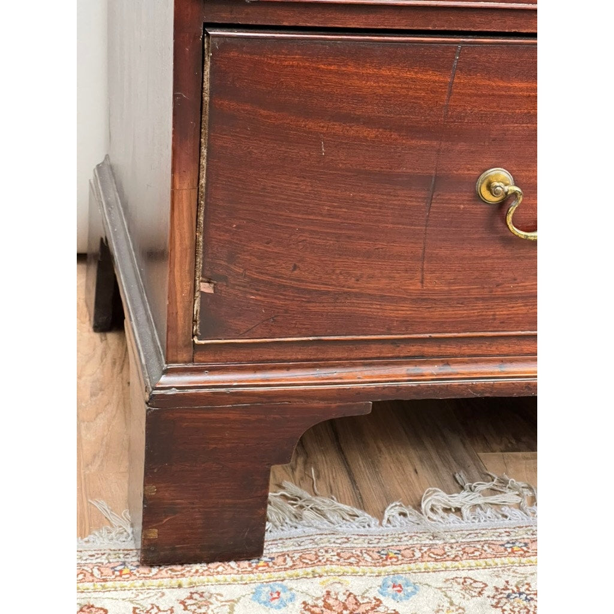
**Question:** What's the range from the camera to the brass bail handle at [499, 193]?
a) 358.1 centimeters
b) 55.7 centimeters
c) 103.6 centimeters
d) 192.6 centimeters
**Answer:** c

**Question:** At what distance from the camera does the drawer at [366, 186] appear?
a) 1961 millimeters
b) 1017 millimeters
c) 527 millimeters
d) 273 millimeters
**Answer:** b

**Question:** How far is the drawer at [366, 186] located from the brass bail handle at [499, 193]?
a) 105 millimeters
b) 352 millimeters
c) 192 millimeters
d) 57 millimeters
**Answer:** a

